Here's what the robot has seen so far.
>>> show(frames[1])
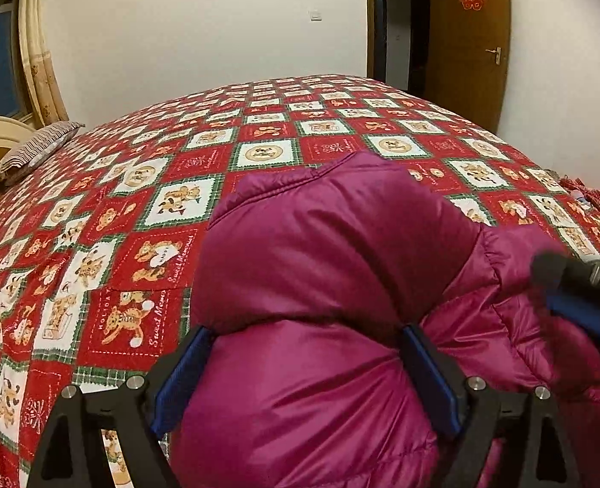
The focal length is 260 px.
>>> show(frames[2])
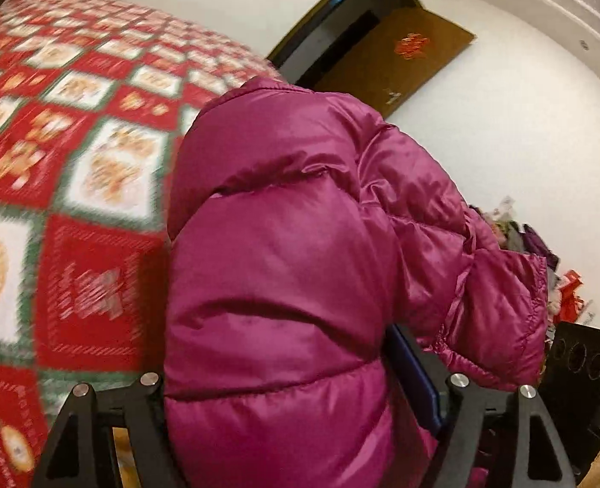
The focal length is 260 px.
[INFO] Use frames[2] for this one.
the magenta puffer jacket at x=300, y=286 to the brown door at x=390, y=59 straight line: 105.2 in
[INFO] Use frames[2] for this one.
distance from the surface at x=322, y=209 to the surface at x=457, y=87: 93.4 in
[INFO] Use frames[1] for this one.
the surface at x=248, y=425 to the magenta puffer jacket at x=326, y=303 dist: 1.9 in
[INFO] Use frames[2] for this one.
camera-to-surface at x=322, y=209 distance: 3.5 in
